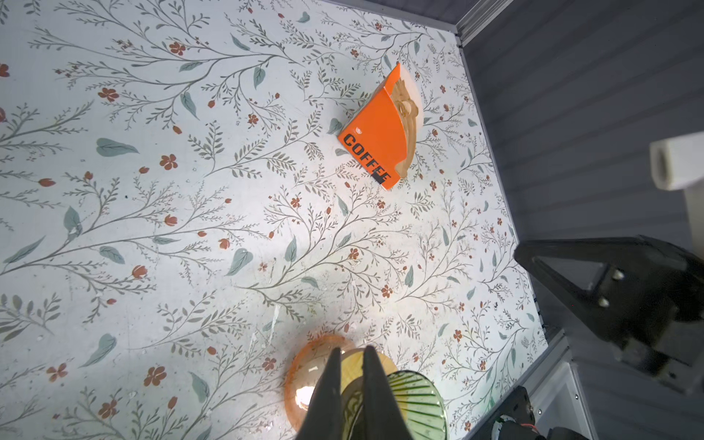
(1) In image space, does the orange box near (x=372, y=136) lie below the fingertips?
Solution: no
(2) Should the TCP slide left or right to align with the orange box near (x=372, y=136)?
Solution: right
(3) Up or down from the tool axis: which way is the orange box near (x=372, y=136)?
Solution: up
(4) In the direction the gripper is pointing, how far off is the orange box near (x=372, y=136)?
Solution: about 11.2 in
